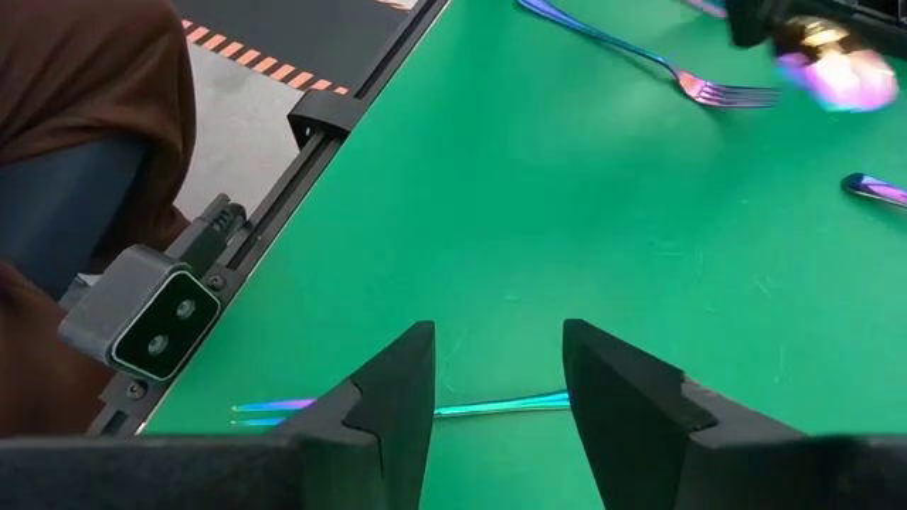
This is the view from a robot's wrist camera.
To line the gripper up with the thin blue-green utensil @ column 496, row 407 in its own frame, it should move 0.9 cm to the right and 8.7 cm down.
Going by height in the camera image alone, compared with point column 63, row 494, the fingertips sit higher.
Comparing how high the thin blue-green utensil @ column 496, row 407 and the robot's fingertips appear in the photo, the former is lower.
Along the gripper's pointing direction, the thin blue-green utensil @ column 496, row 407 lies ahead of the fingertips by 8.3 cm.
